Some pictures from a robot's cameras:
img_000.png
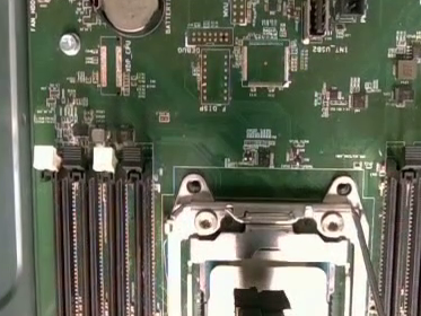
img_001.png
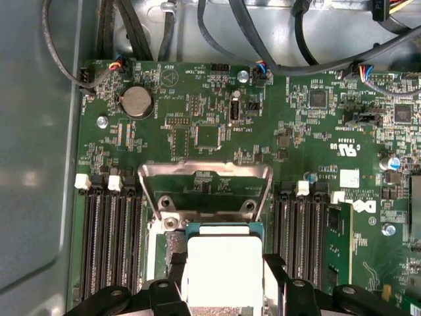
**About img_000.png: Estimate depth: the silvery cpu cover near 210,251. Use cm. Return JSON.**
{"answer_cm": 16.6}

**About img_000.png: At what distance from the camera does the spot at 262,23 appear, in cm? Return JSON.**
{"answer_cm": 15.9}

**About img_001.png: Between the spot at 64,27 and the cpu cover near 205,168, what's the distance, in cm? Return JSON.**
{"answer_cm": 12.4}

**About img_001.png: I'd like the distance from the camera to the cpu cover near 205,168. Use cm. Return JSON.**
{"answer_cm": 17.4}

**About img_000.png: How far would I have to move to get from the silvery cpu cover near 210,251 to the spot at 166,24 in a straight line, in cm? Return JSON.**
{"answer_cm": 8.4}

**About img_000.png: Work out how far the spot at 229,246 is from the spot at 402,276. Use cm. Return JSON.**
{"answer_cm": 6.7}

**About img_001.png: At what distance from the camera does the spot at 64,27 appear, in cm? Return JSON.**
{"answer_cm": 15.9}

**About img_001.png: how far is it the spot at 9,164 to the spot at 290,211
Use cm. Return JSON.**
{"answer_cm": 15.8}

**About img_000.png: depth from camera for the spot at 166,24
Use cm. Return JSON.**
{"answer_cm": 16.2}

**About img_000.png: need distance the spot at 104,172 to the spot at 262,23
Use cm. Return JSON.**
{"answer_cm": 7.9}

